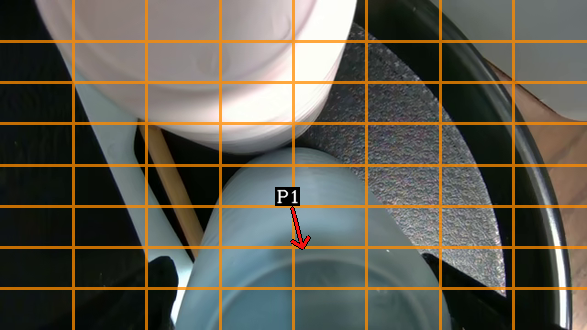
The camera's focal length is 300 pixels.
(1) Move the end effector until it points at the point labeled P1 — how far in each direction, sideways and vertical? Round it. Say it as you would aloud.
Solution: right by zero centimetres, then up by three centimetres
